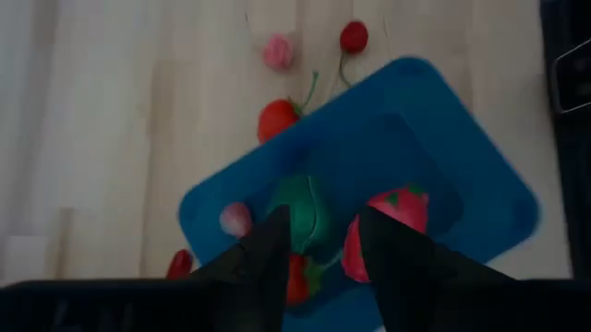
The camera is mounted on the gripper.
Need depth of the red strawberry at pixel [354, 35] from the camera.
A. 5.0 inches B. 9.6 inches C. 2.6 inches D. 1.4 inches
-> B
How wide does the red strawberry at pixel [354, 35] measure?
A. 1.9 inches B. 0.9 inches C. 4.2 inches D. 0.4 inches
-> B
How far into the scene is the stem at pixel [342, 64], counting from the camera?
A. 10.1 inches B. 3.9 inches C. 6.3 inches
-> A
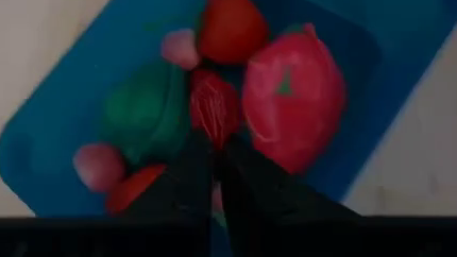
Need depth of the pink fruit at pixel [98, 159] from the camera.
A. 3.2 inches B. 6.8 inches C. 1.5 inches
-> B
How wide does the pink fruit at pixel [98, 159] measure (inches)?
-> 0.9 inches
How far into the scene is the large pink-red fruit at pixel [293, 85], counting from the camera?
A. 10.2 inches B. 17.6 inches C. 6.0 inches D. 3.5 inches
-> C
